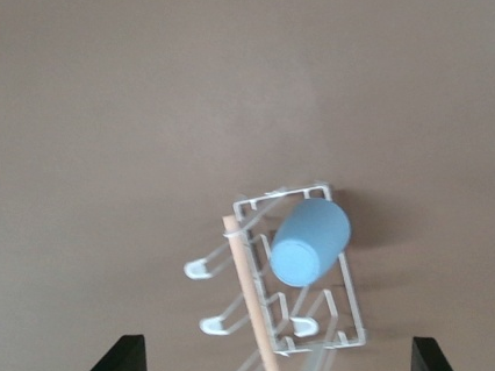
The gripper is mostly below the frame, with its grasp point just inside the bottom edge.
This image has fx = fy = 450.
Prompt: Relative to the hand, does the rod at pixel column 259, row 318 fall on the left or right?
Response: Confirmed: left.

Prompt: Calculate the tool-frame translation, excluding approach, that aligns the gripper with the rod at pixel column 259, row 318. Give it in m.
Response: To line the gripper up with the rod at pixel column 259, row 318 in its own frame, it should move 0.038 meters to the left and 0.090 meters down.

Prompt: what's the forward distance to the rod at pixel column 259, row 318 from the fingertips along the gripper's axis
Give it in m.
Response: Approx. 0.288 meters.

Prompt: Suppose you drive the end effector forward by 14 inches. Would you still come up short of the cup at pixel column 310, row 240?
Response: Nope

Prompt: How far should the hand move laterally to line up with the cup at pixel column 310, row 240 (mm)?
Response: 14 millimeters to the right to line up with the cup at pixel column 310, row 240.

